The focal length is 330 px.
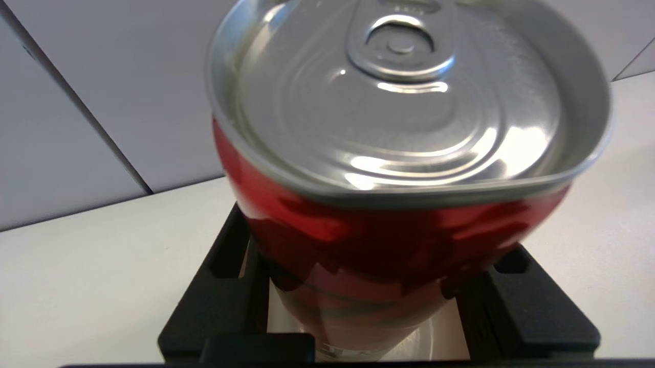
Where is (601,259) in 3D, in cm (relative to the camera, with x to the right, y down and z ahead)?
(19.7, 5.6, 23.3)

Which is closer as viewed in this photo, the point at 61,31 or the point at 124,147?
the point at 61,31

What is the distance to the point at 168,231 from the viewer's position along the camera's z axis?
232 millimetres

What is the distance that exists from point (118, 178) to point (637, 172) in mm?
405

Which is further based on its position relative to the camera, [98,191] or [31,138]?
[98,191]

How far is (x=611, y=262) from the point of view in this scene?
0.760ft

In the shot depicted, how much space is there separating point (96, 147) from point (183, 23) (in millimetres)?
96

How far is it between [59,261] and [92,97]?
0.130 meters

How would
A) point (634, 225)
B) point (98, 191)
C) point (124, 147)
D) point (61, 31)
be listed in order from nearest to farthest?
point (61, 31) → point (124, 147) → point (98, 191) → point (634, 225)

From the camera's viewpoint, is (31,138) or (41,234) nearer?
(31,138)

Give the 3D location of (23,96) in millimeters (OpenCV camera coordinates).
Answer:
(-136, -38, 148)

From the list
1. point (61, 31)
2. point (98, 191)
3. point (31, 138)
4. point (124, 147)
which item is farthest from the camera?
point (98, 191)

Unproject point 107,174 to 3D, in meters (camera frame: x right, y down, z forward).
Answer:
(-0.138, -0.004, 0.209)

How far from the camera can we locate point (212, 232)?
23.3cm

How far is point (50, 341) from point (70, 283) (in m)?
0.034

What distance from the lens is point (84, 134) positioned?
175 millimetres

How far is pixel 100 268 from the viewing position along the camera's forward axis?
21.8 centimetres

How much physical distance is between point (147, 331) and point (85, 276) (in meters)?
0.060

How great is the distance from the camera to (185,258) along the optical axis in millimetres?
223

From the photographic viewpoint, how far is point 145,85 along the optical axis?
0.162 m

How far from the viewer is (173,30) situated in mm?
143

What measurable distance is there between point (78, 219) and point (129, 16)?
16.8cm

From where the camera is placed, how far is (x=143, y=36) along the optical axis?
0.141 metres
